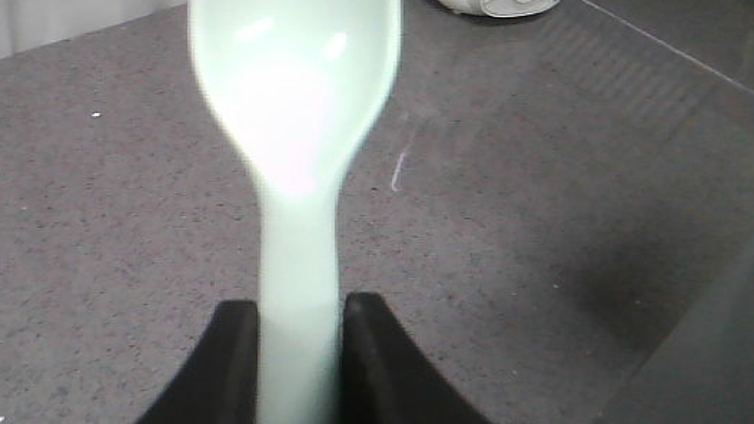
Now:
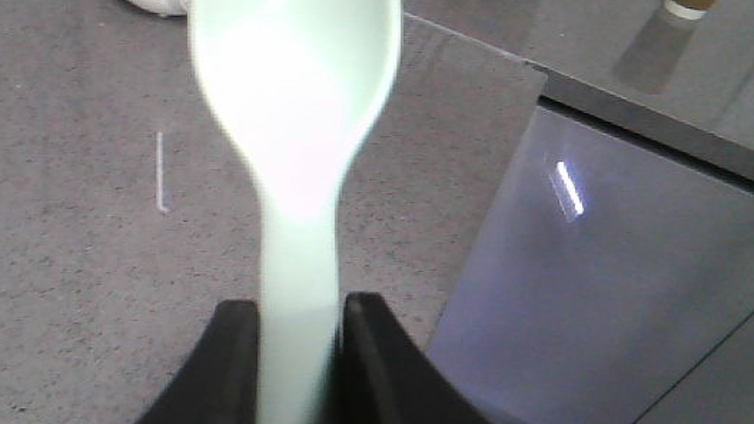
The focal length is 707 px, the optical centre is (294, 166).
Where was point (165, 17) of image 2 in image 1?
[457, 14]
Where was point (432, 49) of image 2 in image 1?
[706, 92]
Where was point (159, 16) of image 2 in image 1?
[453, 12]
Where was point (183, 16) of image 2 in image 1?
[476, 16]
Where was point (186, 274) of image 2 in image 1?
[455, 217]
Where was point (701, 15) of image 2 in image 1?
out of view
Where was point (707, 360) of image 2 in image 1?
out of view
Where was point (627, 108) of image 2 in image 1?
out of view
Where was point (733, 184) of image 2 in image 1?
out of view
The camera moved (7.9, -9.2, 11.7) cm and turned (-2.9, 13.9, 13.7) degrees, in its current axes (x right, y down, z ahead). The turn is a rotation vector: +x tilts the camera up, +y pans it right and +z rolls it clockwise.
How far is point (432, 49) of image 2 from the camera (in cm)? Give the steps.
In image 1: (706, 92)
Lens distortion: small
Corrected for the turn = (706, 92) rotated by (2.9, -13.9, -13.7) degrees = (476, -3)
Disparity in y = -3 - 49 = -52 px
Pixels from centre = -3 - 166 = -169 px
Depth = (focal length * move down - pixels from centre * move ahead) / disparity = (707 * (-9.2) - (-169) * 11.7) / (-52) = (-6504.4 - (-1977.3)) / (-52) = -4527.1 / (-52) = 87.1 cm
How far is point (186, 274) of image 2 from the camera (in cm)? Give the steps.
In image 1: (455, 217)
Lens distortion: small
Corrected for the turn = (455, 217) rotated by (2.9, -13.9, -13.7) degrees = (285, 162)
Disparity in y = 162 - 274 = -112 px
Pixels from centre = 162 - 166 = -4 px
Depth = (focal length * move down - pixels from centre * move ahead) / disparity = (707 * (-9.2) - (-4) * 11.7) / (-112) = (-6504.4 - (-46.8)) / (-112) = -6457.6 / (-112) = 57.7 cm
